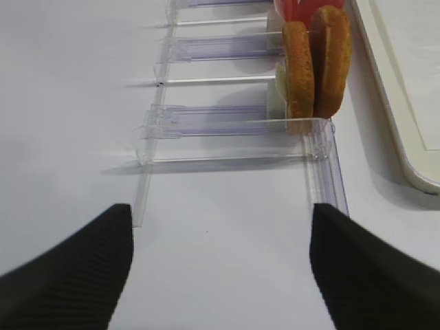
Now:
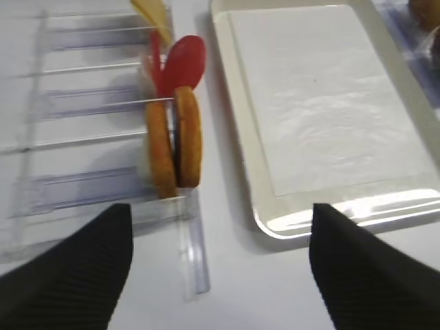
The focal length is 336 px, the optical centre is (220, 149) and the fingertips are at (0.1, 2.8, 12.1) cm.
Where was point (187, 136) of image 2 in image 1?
[333, 43]
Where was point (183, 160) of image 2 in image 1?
[327, 71]
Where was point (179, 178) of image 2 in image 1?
[318, 97]
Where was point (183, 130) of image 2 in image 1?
[329, 37]
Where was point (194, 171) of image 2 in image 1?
[337, 87]
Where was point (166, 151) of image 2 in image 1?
[307, 59]
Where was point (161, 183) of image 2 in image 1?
[298, 96]
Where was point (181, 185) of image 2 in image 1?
[317, 113]
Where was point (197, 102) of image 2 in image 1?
[345, 14]
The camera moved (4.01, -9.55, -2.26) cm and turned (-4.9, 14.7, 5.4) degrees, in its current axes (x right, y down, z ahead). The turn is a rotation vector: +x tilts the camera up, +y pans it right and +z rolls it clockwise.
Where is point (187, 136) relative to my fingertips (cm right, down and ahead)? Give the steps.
In image 1: (333, 43)
Lens distortion: small
With the camera's turn undone = (333, 43) rotated by (4.9, -14.7, -5.4) degrees = (234, 10)
Parallax in y = 10 - 136 = -126 px
Pixels from centre = 10 - 149 = -139 px
Depth = (focal length · move down - pixels from centre · move ahead) / parallax = (336 · (-9.55) - (-139) · (-2.26)) / (-126) = (-3208.8 - 314.14) / (-126) = -3522.94 / (-126) = 28.0 cm
Right of the camera = (x - centre x) · depth / focal length = (187 - 220) · 28.0 / 336 = -2.8 cm
Down from the camera = (y - centre y) · depth / focal length = (136 - 149) · 28.0 / 336 = -1.1 cm
From the fingertips = (right, down, depth) - fingertips = (-2.8, -1.1, 28.0) - (0.1, 2.8, 12.1) = (-2.9, -3.9, 15.9) cm
Between the fingers? no
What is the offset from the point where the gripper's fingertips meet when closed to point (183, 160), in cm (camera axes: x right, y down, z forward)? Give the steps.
In image 1: (327, 71)
Lens distortion: small
With the camera's turn undone = (327, 71) rotated by (4.9, -14.7, -5.4) degrees = (230, 38)
Parallax in y = 38 - 160 = -122 px
Pixels from centre = 38 - 149 = -111 px
Depth = (focal length · move down - pixels from centre · move ahead) / parallax = (336 · (-9.55) - (-111) · (-2.26)) / (-122) = (-3208.8 - 250.86) / (-122) = -3459.66 / (-122) = 28.4 cm
Right of the camera = (x - centre x) · depth / focal length = (183 - 220) · 28.4 / 336 = -3.1 cm
Down from the camera = (y - centre y) · depth / focal length = (160 - 149) · 28.4 / 336 = 0.9 cm
From the fingertips = (right, down, depth) - fingertips = (-3.1, 0.9, 28.4) - (0.1, 2.8, 12.1) = (-3.2, -1.9, 16.3) cm
Between the fingers? no
